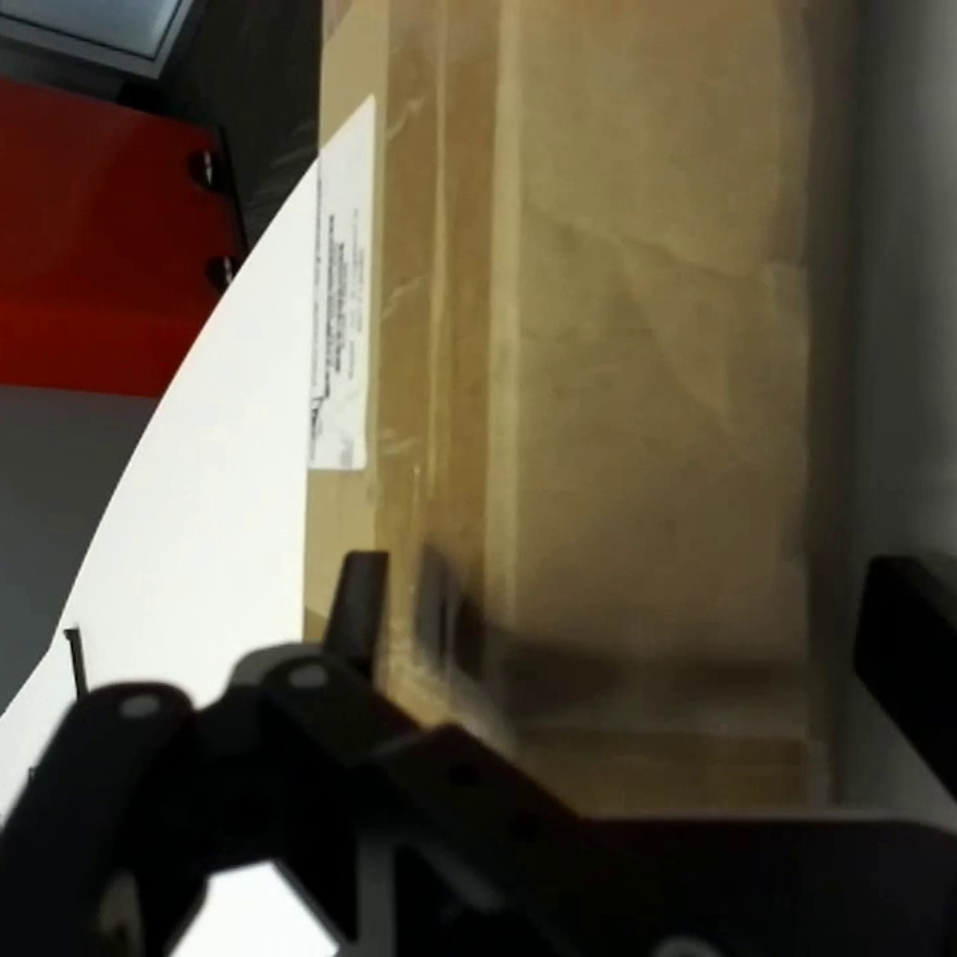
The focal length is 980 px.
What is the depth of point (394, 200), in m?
0.182
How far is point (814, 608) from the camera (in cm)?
14.6
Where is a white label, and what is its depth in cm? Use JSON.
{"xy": [344, 157], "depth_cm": 21.7}
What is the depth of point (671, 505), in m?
0.136
